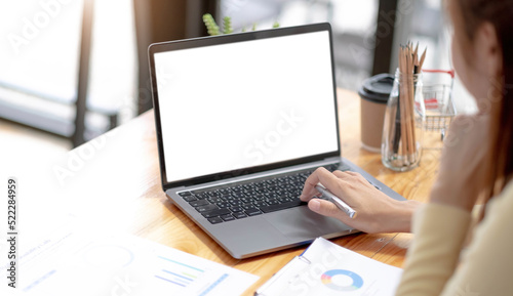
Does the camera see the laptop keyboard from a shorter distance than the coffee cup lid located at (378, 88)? yes
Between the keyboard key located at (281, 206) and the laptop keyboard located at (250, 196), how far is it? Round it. about 5 centimeters
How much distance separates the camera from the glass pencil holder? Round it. about 142 centimeters
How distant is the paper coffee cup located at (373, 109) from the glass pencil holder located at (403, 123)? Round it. about 8 centimeters
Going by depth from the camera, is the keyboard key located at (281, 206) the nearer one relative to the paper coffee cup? yes
